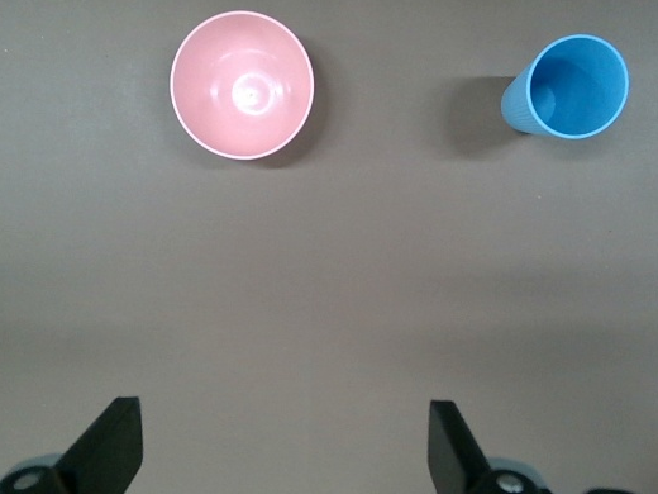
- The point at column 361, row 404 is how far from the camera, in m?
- 0.552m
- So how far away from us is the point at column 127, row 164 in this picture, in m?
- 0.518m
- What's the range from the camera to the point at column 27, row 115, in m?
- 0.513m
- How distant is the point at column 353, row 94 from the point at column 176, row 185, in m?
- 0.211m
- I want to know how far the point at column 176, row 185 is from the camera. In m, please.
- 0.520m
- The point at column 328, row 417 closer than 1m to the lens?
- Yep
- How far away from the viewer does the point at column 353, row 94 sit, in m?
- 0.501m
